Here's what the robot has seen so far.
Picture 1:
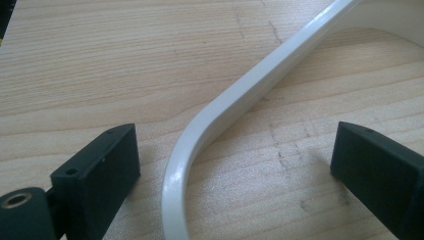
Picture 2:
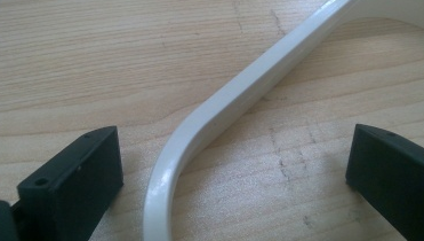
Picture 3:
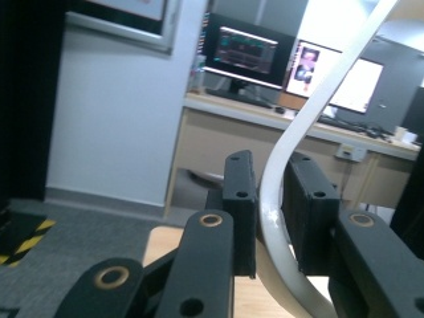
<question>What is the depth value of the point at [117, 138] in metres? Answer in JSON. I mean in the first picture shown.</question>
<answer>{"value_m": 0.073}</answer>
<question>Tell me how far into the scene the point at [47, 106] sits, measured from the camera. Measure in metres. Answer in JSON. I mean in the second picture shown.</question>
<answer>{"value_m": 0.112}</answer>
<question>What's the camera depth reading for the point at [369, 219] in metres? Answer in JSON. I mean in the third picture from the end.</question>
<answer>{"value_m": 0.090}</answer>
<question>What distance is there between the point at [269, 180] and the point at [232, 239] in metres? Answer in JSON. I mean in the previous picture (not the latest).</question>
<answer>{"value_m": 0.026}</answer>
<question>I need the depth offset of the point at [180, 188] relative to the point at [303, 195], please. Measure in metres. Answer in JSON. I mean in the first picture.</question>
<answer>{"value_m": -0.027}</answer>
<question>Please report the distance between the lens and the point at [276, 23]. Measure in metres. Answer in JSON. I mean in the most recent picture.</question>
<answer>{"value_m": 2.057}</answer>
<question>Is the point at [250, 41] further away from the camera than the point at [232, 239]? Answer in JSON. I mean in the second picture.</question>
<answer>{"value": true}</answer>
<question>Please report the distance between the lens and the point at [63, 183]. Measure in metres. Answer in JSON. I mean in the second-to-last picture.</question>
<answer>{"value_m": 0.056}</answer>
